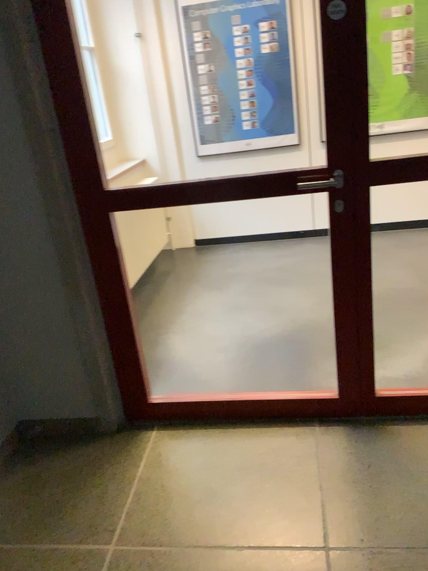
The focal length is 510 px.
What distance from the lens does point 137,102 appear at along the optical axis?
447cm

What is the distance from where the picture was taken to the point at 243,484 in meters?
1.96

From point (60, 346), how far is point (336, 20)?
1680 mm

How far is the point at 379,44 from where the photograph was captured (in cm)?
403

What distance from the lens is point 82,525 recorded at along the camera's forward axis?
1.88 meters

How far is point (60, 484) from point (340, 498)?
1101 millimetres

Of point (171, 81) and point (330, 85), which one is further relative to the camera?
point (171, 81)

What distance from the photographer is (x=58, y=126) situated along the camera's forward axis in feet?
6.29

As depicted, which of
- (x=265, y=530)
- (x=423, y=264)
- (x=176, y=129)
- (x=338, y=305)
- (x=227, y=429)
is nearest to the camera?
(x=265, y=530)

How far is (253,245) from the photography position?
4676 millimetres

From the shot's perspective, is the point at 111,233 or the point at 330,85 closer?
the point at 330,85

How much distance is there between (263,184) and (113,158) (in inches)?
121

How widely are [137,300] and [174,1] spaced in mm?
2439

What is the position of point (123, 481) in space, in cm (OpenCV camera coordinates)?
(-36, 78, 206)

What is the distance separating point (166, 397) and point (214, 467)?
1.74ft

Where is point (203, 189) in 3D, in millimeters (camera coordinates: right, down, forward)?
(-41, -358, 1915)

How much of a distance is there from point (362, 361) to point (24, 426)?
157cm

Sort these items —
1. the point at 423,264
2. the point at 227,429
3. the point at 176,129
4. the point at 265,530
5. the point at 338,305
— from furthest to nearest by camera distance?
the point at 176,129 > the point at 423,264 > the point at 227,429 > the point at 338,305 > the point at 265,530

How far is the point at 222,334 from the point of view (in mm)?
3161

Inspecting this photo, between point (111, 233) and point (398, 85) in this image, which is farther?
point (398, 85)

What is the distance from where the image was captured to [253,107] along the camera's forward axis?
4355 mm

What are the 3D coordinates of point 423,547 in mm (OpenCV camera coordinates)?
(651, 816, 1619)

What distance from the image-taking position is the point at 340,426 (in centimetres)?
222
